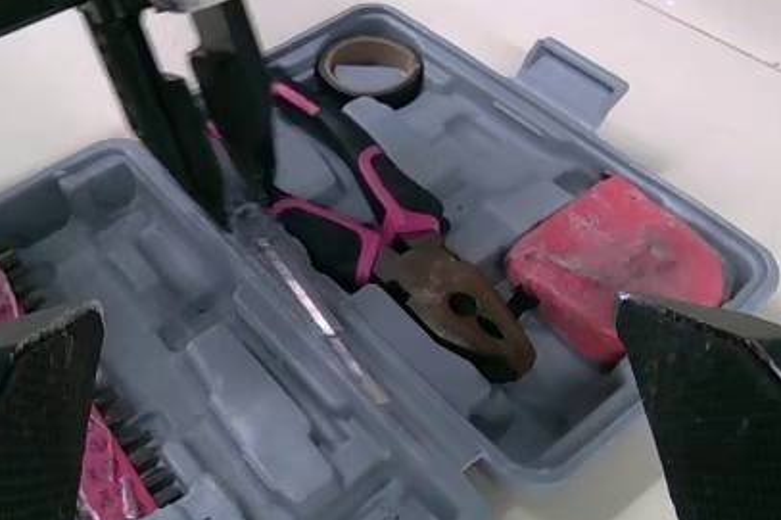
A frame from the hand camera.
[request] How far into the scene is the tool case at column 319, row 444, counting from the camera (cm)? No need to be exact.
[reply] Roughly 22 cm.
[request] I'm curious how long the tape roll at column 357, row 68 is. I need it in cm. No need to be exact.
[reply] Roughly 4 cm.
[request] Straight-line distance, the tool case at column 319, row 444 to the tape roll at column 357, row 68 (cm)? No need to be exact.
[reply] Roughly 17 cm.
